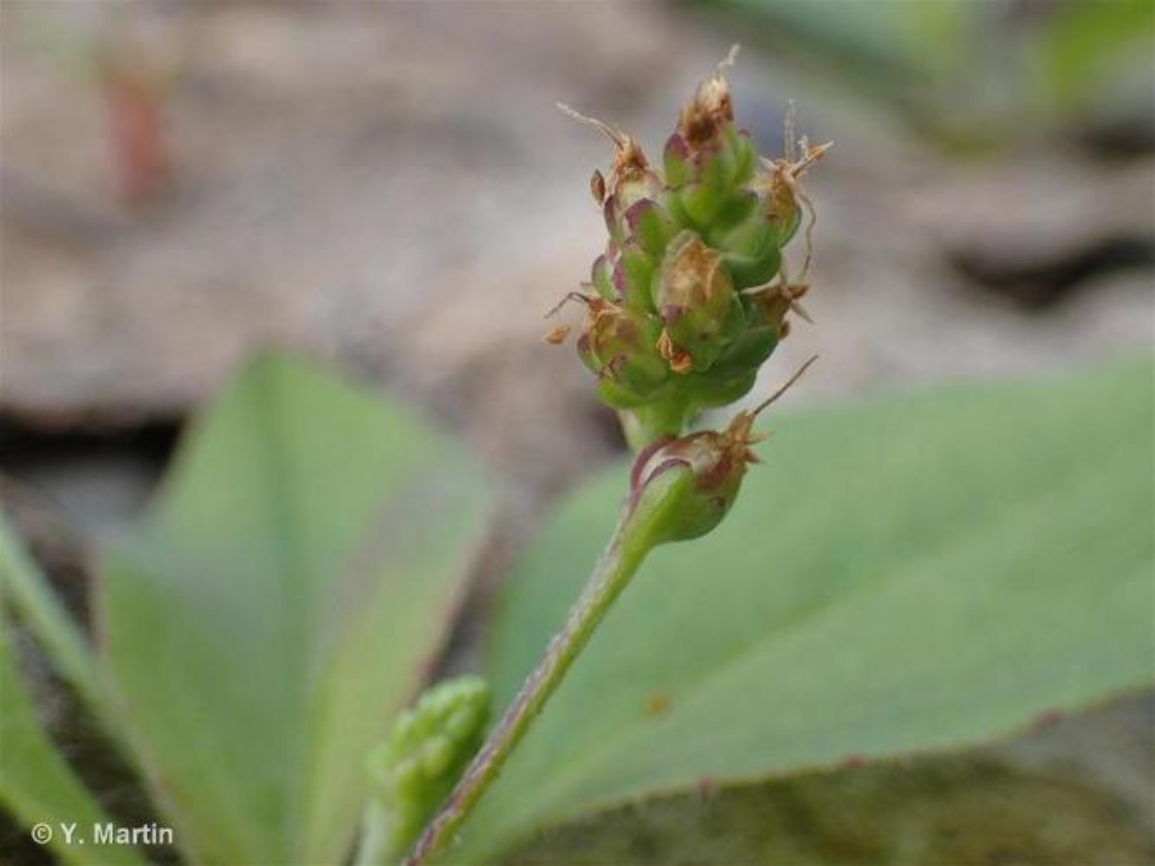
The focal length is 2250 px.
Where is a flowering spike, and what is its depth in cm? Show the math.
Position in the image: (693, 265)
Edge pixels: (648, 442), (735, 47)
Apparent span = √((735 - 648)² + (442 - 47)²) = 404 px
True span ≈ 1.1 cm
Depth = focal length × true span / apparent span = 2250 × 1.1 / 404 = 6.1 cm
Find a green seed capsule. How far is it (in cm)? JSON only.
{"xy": [696, 302], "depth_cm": 6.1}
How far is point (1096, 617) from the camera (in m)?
0.08
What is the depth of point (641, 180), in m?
0.06
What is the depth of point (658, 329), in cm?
6.3
